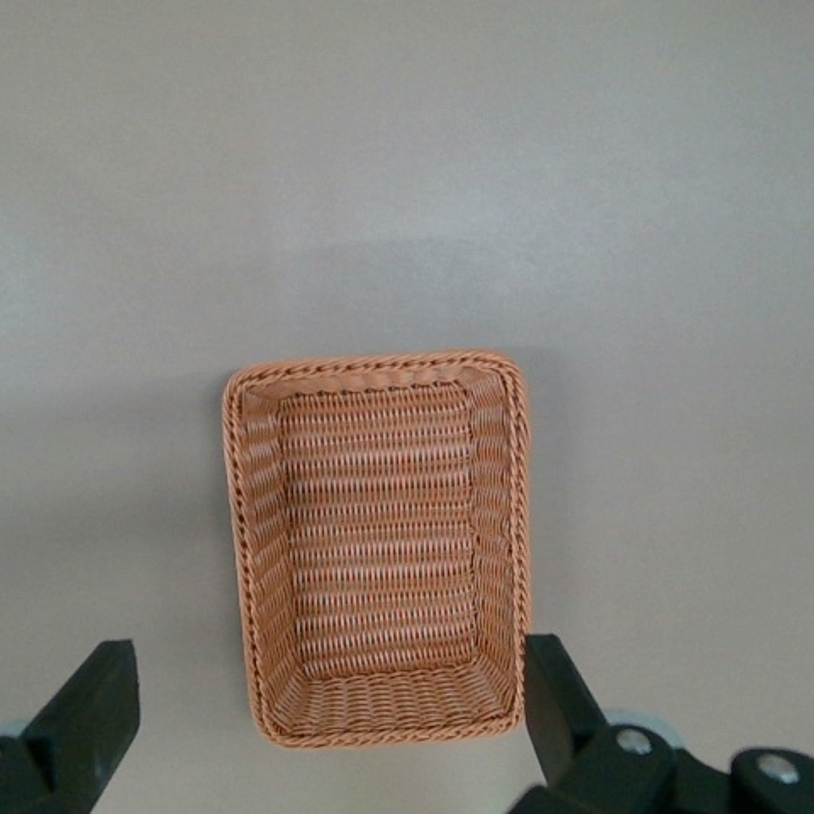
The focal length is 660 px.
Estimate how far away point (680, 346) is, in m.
0.577
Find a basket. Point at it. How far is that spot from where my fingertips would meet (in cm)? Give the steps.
Where the fingertips would meet: pixel (332, 648), depth ≈ 16.4 cm
Basket: pixel (377, 467), depth ≈ 58.7 cm
Forward = object depth − fingertip depth = 58.7 − 16.4 = 42.3 cm
Right of the fingertips ≈ 1.2 cm
Down from the fingertips ≈ -0.8 cm
Distance = √(forward² + right² + down²) = √(42.3² + 1.2² + (-0.8)²) = 42.3 cm
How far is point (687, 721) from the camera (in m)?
0.633
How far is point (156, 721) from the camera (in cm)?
62.9
